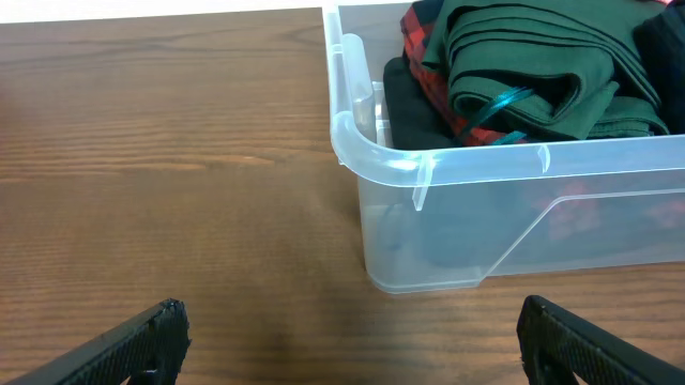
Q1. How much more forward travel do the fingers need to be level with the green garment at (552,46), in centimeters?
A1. 12.3 centimeters

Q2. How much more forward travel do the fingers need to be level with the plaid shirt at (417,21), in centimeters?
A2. 28.9 centimeters

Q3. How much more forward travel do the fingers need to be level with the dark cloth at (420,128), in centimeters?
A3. 18.8 centimeters

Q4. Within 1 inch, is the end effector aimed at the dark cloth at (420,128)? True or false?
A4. False

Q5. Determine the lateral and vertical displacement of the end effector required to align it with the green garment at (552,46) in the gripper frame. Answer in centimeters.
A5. 10.9 centimeters right, then 6.2 centimeters up

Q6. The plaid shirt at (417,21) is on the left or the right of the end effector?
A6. Right

